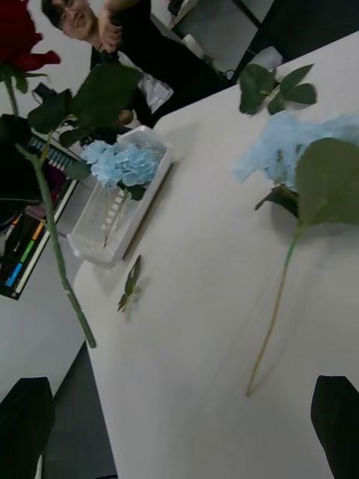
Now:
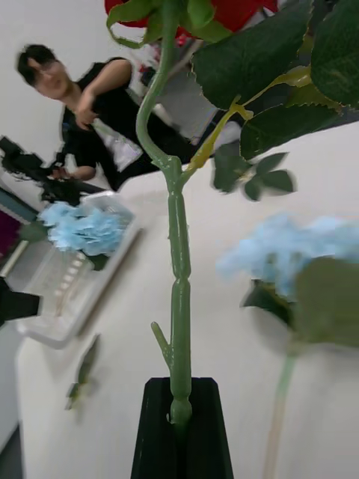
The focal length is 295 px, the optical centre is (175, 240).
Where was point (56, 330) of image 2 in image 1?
[104, 255]
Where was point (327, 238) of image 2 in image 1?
[325, 127]
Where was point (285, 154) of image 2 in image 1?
[309, 67]
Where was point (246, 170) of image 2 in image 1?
[273, 89]
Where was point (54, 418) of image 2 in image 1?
[109, 321]
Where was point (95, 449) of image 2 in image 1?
[142, 336]
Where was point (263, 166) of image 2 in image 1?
[287, 82]
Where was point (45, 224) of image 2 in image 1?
[87, 162]
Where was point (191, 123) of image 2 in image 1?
[226, 55]
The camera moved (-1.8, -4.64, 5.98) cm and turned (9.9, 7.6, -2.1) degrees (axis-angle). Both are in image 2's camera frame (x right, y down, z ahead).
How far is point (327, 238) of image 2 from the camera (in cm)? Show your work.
Match in image 1: (325, 127)
Lens distortion: small
With the camera's turn undone = (325, 127) rotated by (-9.9, -7.6, 2.1) degrees = (276, 191)
Shift in x = 276 - 327 = -51 px
Pixels from centre = 276 - 175 = 101 px
Depth = (focal length · move right - pixels from centre · move ahead) / shift = (295 · (-1.8) - 101 · 5.98) / (-51) = (-531 - 603.98) / (-51) = -1134.98 / (-51) = 22.3 cm
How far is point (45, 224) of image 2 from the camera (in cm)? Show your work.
Match in image 1: (87, 162)
Lens distortion: small
With the camera's turn undone = (87, 162) rotated by (-9.9, -7.6, 2.1) degrees = (48, 208)
Shift in y = 208 - 224 = -16 px
Pixels from centre = 208 - 240 = -32 px
Depth = (focal length · move down - pixels from centre · move ahead) / shift = (295 · (-4.64) - (-32) · 5.98) / (-16) = (-1368.8 - (-191.36)) / (-16) = -1177.44 / (-16) = 73.6 cm
